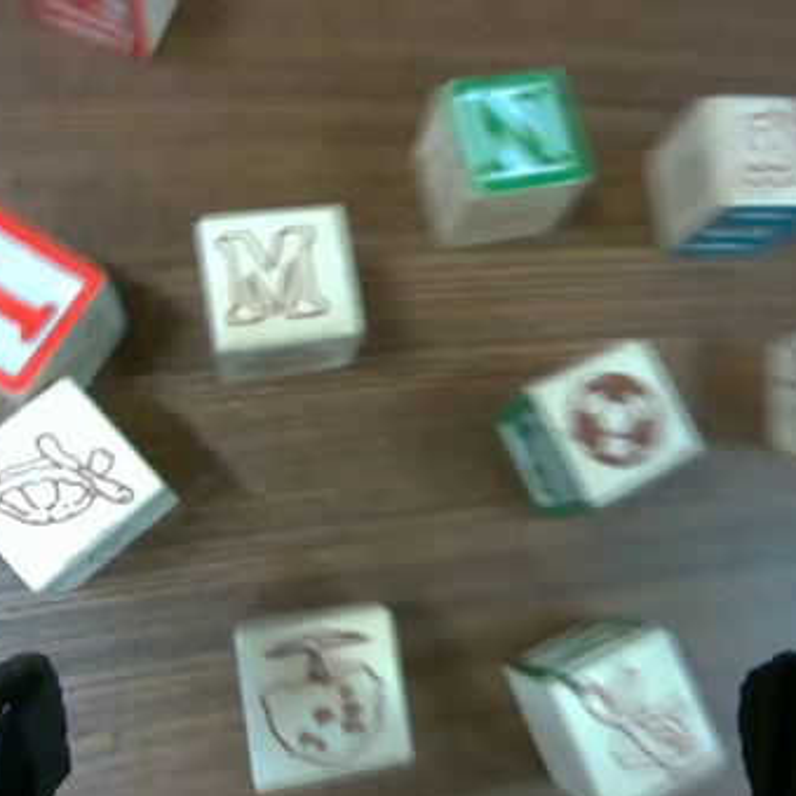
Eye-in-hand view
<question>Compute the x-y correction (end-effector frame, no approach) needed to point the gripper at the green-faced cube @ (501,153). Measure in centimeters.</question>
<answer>right 2.0; up 5.1</answer>
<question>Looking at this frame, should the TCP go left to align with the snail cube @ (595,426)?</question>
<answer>No.</answer>
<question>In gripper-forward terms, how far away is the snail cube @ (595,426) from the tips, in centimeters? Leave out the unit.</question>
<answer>8.0</answer>
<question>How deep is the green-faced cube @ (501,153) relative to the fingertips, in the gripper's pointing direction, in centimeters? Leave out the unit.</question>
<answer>11.7</answer>
